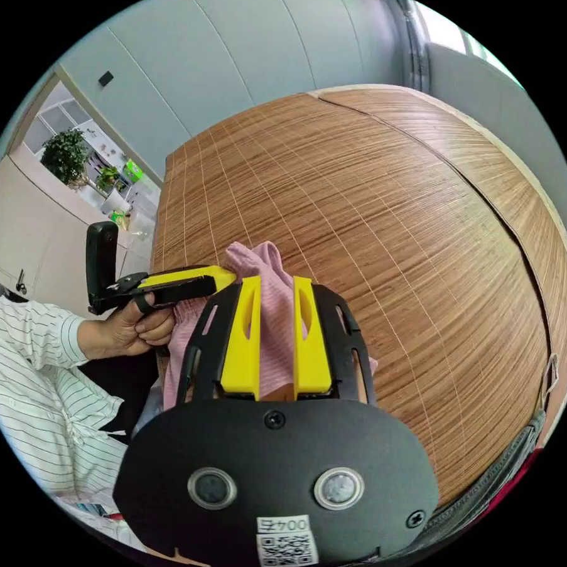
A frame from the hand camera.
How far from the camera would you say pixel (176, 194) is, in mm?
467
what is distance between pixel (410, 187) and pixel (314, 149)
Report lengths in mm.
255
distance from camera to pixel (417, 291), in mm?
211
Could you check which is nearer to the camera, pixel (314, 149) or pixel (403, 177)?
pixel (403, 177)
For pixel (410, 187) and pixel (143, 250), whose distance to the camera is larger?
pixel (143, 250)
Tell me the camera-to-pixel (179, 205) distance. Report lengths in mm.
433
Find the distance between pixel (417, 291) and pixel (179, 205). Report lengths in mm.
599
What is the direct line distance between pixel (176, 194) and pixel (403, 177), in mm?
634
